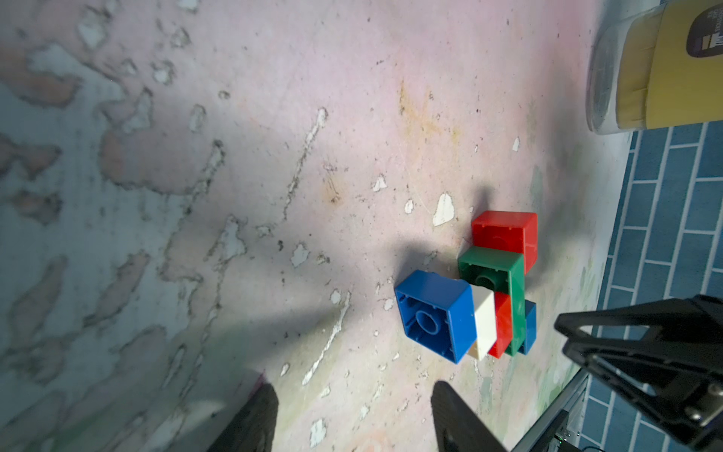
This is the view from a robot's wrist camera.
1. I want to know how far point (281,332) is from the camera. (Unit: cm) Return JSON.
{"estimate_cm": 9.5}
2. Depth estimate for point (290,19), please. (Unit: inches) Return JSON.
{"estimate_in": 3.2}
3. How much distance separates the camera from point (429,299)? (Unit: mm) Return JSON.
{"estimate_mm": 118}
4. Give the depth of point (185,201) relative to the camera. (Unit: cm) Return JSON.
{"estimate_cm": 7.2}
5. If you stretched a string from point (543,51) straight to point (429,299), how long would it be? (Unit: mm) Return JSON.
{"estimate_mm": 211}
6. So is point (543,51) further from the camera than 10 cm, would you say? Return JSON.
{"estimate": true}
